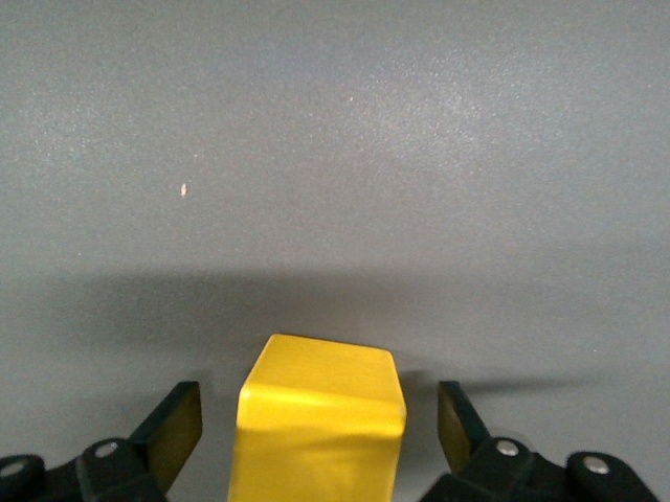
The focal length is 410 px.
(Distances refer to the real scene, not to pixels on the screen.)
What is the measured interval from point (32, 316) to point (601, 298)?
22.8cm

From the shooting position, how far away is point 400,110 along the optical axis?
15.2 cm

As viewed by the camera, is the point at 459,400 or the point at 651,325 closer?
the point at 459,400

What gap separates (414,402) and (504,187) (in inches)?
3.63

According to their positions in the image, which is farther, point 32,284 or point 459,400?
point 32,284

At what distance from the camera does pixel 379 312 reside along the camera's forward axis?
6.32 inches

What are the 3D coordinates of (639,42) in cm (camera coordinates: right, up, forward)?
(11.2, 7.8, 14.9)

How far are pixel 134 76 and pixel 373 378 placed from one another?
140 mm

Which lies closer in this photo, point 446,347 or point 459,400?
point 459,400

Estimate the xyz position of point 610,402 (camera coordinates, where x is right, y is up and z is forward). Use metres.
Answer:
(0.112, -0.061, 0.164)

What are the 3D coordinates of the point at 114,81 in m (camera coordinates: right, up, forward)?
(-0.084, 0.065, 0.152)

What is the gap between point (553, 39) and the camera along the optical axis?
14.9 cm

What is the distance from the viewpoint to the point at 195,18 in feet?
0.490

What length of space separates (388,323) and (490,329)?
41mm

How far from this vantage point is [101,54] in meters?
0.151

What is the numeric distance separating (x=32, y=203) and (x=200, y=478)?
5.14 inches

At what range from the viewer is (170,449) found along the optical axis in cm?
12.7

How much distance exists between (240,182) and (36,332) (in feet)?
0.341

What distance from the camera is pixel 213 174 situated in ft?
0.509

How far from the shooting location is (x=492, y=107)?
15.2cm

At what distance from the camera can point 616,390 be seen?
0.163 m
